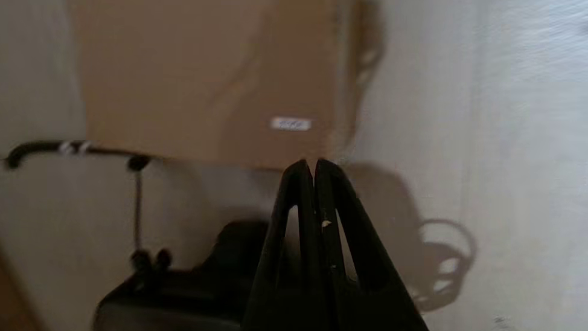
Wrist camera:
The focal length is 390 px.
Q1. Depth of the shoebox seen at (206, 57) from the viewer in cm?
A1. 42.2 centimetres

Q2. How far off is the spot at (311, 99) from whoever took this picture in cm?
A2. 39.8 centimetres

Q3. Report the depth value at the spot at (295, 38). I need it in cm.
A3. 38.4 centimetres

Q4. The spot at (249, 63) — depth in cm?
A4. 40.8 centimetres

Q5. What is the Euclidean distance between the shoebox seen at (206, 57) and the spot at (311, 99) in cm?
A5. 12.5 centimetres

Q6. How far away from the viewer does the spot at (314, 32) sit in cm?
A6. 37.6 centimetres

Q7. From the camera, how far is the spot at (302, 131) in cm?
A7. 41.2 centimetres

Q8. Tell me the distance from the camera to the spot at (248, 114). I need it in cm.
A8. 42.8 centimetres

